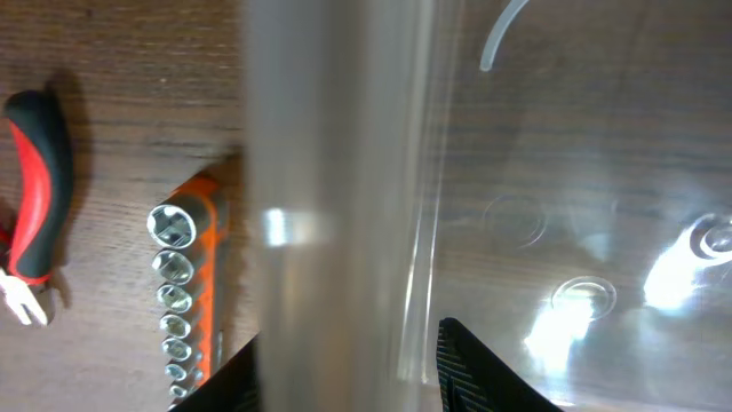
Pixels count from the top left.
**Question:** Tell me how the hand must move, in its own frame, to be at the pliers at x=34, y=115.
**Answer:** Left by 4.2 in, up by 1.8 in and forward by 2.0 in

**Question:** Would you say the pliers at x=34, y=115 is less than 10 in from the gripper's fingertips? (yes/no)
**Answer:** Yes

